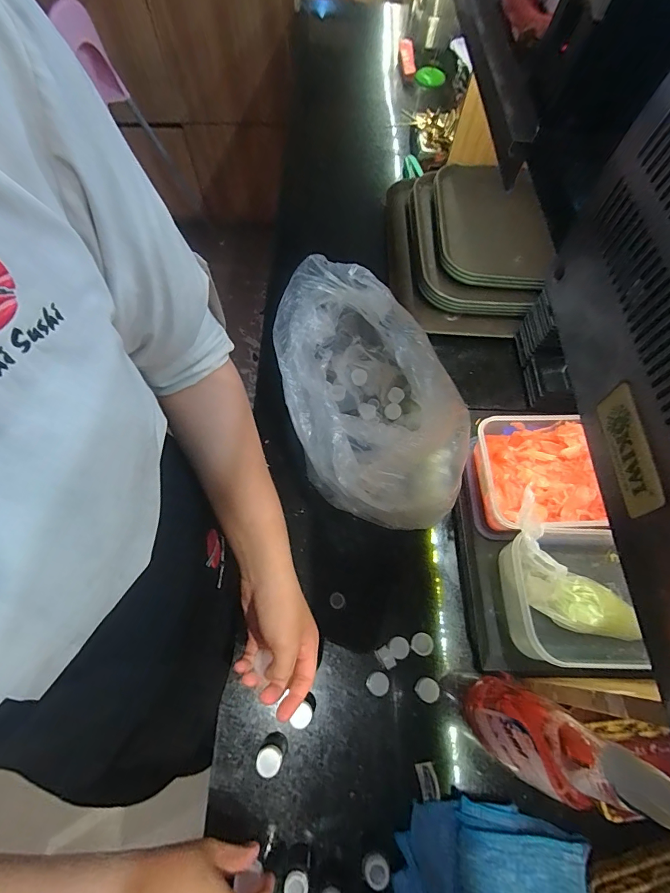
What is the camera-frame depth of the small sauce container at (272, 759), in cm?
43.7
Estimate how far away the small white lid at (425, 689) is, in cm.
48.8
